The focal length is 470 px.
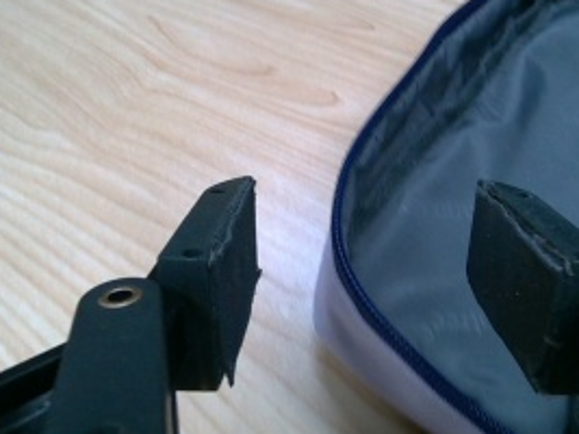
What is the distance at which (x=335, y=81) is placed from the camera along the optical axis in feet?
0.78

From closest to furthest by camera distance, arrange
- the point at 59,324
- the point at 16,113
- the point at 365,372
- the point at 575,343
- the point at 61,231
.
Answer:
the point at 575,343
the point at 365,372
the point at 59,324
the point at 61,231
the point at 16,113

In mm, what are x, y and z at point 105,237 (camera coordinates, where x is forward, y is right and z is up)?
(194, -73, -8)

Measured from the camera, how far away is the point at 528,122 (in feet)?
0.65

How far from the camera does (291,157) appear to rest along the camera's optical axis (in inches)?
8.25

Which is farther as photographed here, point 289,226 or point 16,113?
point 16,113

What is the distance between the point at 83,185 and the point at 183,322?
0.16 m

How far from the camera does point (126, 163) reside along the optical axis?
0.711 ft

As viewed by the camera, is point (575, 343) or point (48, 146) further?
point (48, 146)

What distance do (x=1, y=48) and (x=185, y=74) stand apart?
118 mm

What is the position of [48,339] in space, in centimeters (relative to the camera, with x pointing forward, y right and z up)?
(17.2, -8.4, -4.3)

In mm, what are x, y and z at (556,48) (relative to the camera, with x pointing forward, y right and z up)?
(220, 132, 83)

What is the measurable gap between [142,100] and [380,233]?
14.3 centimetres

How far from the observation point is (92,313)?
2.71 inches

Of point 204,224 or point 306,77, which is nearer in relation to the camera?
point 204,224

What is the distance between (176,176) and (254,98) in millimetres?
58

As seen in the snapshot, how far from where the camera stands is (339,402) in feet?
0.49

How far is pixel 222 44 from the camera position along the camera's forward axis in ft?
0.86

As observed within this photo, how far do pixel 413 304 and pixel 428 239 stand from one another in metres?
0.03

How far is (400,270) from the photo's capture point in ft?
0.54

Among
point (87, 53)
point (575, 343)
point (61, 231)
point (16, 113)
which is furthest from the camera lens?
point (87, 53)

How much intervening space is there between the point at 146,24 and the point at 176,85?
63mm

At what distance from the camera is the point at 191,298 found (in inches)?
3.00
